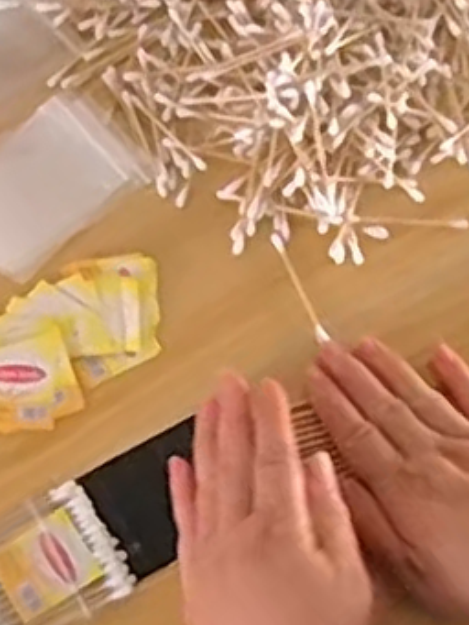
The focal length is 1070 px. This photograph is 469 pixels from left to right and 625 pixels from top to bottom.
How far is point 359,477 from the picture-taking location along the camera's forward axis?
51.9 cm

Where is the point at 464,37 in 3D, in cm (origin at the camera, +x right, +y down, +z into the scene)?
(13.4, -16.1, 64.9)

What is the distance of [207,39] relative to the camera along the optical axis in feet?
2.103

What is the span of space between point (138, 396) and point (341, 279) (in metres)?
0.126

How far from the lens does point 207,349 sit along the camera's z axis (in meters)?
0.564

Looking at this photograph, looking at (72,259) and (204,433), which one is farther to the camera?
(72,259)

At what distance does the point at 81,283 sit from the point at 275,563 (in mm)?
197

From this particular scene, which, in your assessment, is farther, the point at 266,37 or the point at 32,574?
the point at 266,37

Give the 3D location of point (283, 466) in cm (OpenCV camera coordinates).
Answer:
(2.2, 6.9, 47.4)

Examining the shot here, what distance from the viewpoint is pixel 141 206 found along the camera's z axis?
1.953 feet

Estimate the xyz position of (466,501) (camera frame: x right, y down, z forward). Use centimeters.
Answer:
(10.5, 8.6, 48.7)

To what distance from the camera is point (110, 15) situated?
25.60 inches

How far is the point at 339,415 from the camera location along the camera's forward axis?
1.742 feet

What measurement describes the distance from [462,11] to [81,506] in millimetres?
370

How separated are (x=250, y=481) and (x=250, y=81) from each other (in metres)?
0.249

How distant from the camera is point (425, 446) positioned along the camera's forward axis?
0.513m

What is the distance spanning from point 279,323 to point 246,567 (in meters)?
0.158

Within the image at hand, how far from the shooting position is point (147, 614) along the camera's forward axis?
495mm

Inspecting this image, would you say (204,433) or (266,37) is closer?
(204,433)

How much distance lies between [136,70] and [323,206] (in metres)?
0.142

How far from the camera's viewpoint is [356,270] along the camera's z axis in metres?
0.577
